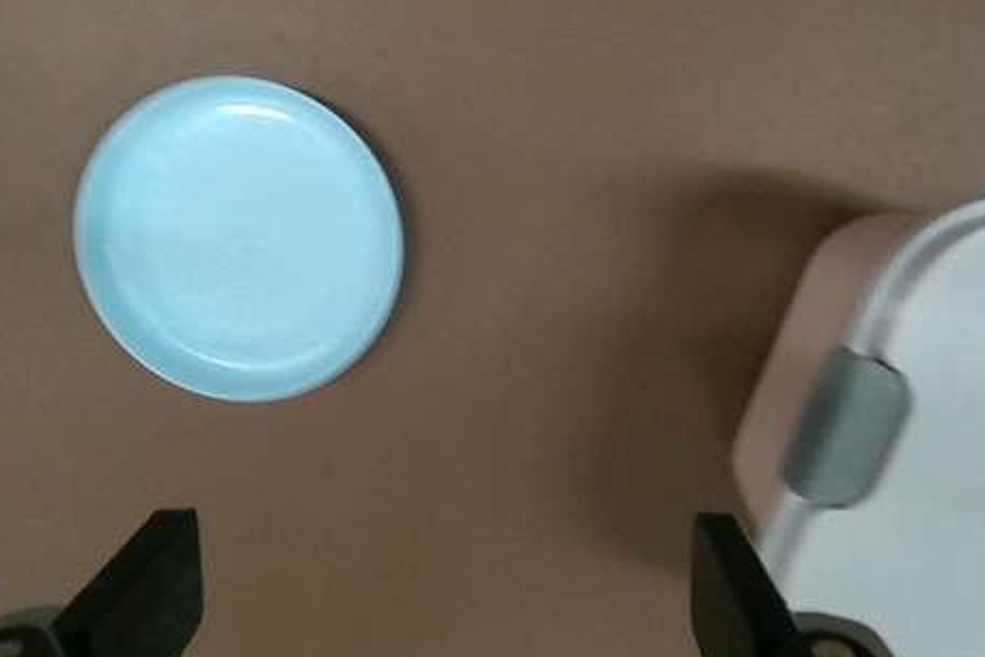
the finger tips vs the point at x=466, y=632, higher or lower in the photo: higher
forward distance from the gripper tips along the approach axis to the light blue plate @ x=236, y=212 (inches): 12.8
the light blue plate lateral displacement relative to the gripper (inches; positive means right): -5.6
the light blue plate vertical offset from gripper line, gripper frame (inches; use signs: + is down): -2.1
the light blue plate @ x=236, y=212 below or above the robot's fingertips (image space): above
